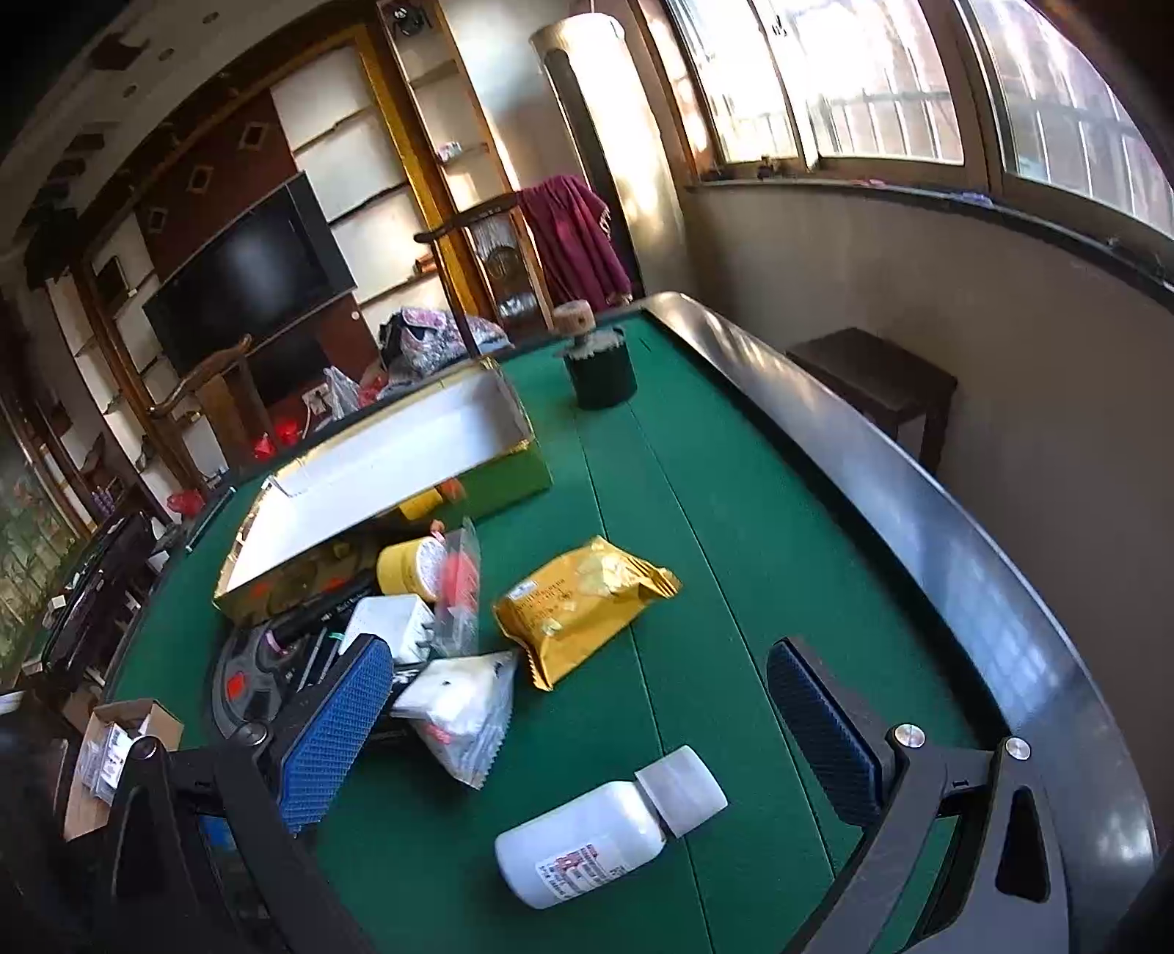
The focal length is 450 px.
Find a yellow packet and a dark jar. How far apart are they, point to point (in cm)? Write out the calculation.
Yellow packet: at (580, 602), depth ≈ 20.2 cm
Dark jar: at (602, 367), depth ≈ 37.3 cm
Gap across the image ≈ 16.4 cm
Depth gap = 37.3 − 20.2 = 17.1 cm
Straight-line distance = √(gap across the image² + depth gap²) = √(16.4² + 17.1²) = 23.7 cm
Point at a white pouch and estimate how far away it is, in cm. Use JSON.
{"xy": [462, 704], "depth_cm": 17.5}
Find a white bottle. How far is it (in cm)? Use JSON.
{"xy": [602, 829], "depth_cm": 12.0}
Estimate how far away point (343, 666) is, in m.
0.086
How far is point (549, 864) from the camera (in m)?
0.113
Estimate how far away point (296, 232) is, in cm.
149.7
